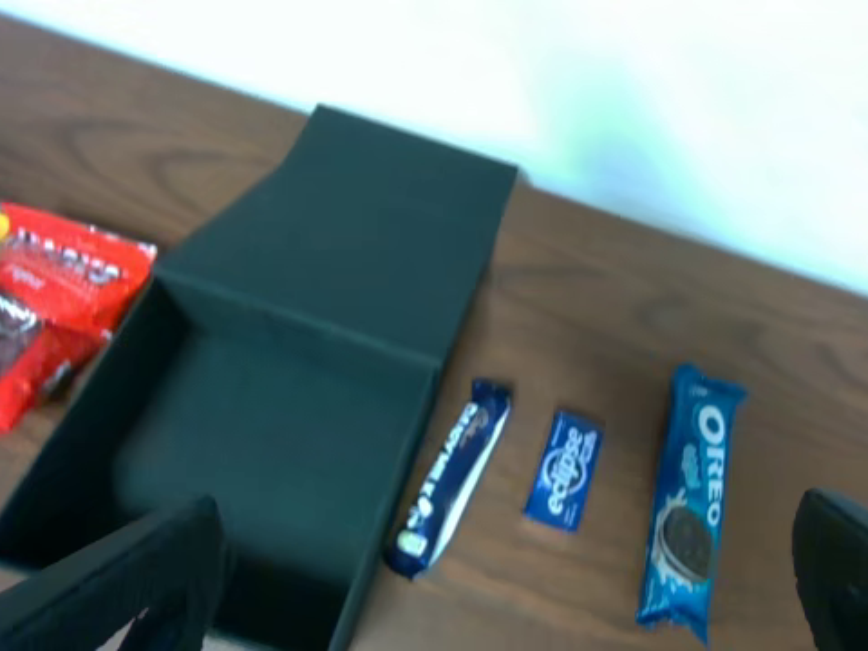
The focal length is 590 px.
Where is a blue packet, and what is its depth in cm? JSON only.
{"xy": [682, 545], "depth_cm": 39.2}
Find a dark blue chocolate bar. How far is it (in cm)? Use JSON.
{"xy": [554, 507], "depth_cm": 41.0}
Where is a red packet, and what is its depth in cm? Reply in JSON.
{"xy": [28, 328], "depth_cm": 39.6}
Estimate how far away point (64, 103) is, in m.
0.521
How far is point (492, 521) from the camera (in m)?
0.421
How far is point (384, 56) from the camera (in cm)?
51.1
